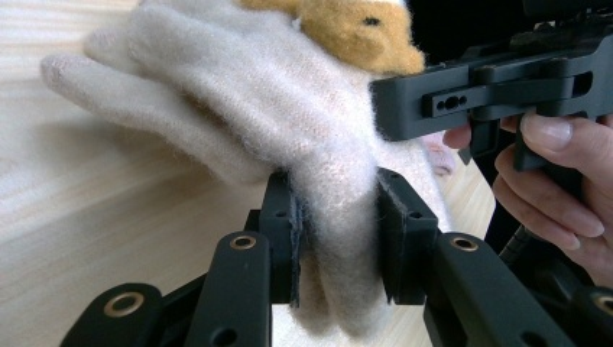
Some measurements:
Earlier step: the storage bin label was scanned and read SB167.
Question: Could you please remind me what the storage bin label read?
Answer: SB167

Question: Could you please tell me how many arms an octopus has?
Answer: Eight arms

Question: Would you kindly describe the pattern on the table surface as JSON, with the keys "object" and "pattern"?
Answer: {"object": "table surface", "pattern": "wood grain"}

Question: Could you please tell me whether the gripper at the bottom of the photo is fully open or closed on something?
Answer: Closed on something

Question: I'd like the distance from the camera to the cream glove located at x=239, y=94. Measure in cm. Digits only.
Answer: 8.7

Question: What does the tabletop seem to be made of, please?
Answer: Wood or wood-effect material

